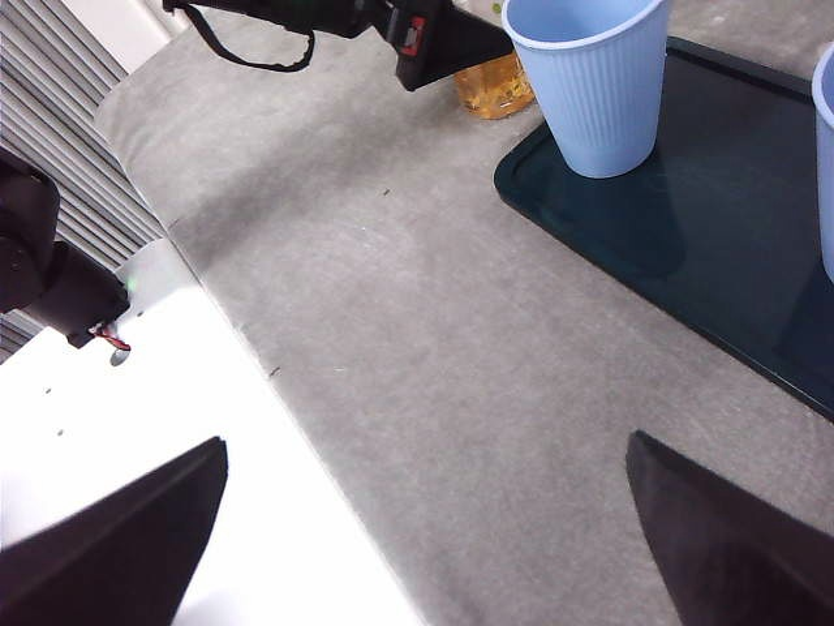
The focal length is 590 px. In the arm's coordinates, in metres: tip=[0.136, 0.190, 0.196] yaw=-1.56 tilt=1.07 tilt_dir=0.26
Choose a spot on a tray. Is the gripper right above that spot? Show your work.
Tray: pixel (708, 228)
Where the gripper would land: (595, 609)
Gap right in the image ≈ 0.094 m
Gap up in the image ≈ 0.179 m
Image right, in the arm's axes = (cos(yaw), sin(yaw)) = (cos(-1.56), sin(-1.56)) = (0.011, -1.000)
Image up, in the arm's axes = (-sin(yaw), cos(yaw)) = (1.000, 0.011)
Move = gap right · image right + gap up · image up = 0.094 · (0.011, -1.000) + 0.179 · (1.000, 0.011) = (0.180, -0.092) m
Target = tip + move = (0.136, 0.190) + (0.180, -0.092) = (0.316, 0.098) m
Distance to move = √(0.180² + (-0.092)²) = 0.202 m
Lined up (within 0.02 m)? 0.202 ≥ 0.02, so no
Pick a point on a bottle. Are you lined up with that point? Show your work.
Bottle: pixel (493, 88)
Where the gripper would land: (595, 609)
Gap right in the image ≈ -0.007 m
Gap up in the image ≈ 0.327 m
Image right, in the arm's axes = (cos(yaw), sin(yaw)) = (cos(-1.56), sin(-1.56)) = (0.011, -1.000)
Image up, in the arm's axes = (-sin(yaw), cos(yaw)) = (1.000, 0.011)
Move = gap right · image right + gap up · image up = -0.007 · (0.011, -1.000) + 0.327 · (1.000, 0.011) = (0.327, 0.011) m
Target = tip + move = (0.136, 0.190) + (0.327, 0.011) = (0.463, 0.201) m
Distance to move = √(0.327² + 0.011²) = 0.327 m
Lined up (within 0.02 m)? 0.327 ≥ 0.02, so no
